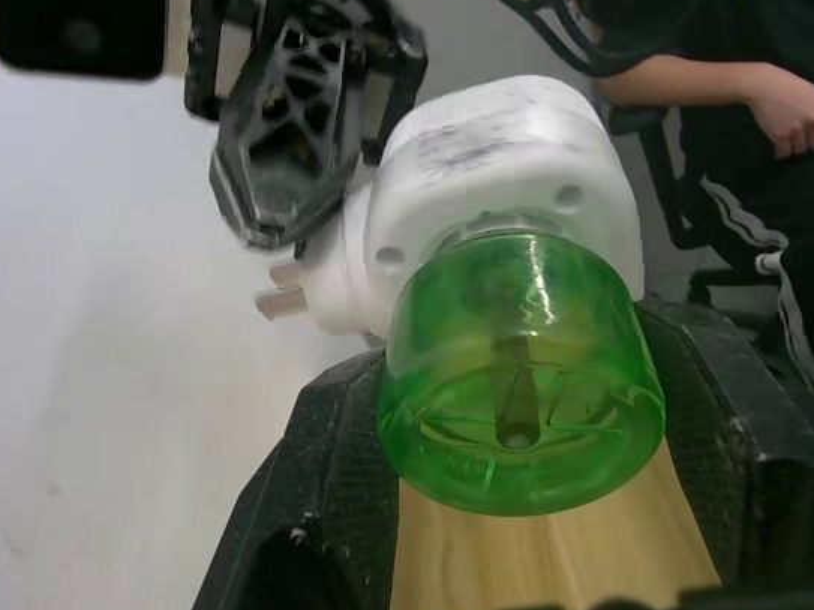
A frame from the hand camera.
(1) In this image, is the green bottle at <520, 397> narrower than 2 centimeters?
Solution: no
